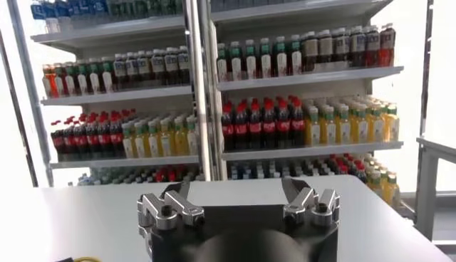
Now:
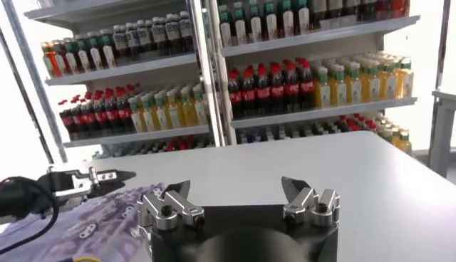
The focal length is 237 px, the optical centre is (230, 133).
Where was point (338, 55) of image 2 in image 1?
[329, 96]
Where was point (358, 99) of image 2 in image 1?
[346, 140]
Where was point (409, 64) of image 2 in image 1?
[395, 110]
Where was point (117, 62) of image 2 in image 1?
[115, 88]
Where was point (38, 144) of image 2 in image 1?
[24, 163]
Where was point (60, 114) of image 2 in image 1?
[52, 134]
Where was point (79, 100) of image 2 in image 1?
[73, 121]
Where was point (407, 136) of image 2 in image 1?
[394, 179]
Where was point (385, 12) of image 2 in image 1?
[372, 61]
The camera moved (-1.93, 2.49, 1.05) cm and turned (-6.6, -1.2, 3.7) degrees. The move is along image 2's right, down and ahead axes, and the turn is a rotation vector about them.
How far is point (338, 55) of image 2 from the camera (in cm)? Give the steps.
In image 1: (329, 96)
Lens distortion: small
Corrected for the turn = (329, 96) rotated by (6.6, 1.2, -3.7) degrees = (334, 60)
Parallax in y = 60 - 55 = 5 px, too small to triangulate
Estimated depth ≈ 138.4 cm
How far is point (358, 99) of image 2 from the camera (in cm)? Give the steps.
In image 1: (346, 140)
Lens distortion: small
Corrected for the turn = (346, 140) rotated by (6.6, 1.2, -3.7) degrees = (352, 105)
Parallax in x = 352 - 358 = -6 px, too small to triangulate
Estimated depth ≈ 111.5 cm
